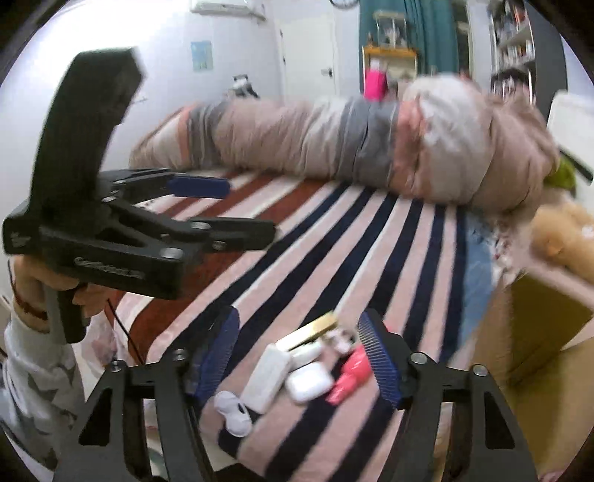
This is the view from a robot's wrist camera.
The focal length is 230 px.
* **3D dist point x=463, y=152 to point x=449, y=267 (cm):** 26.3
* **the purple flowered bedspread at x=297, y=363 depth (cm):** Not in view.
* **more distant of the striped bedspread at x=334, y=237 / point x=176, y=395:** striped bedspread at x=334, y=237
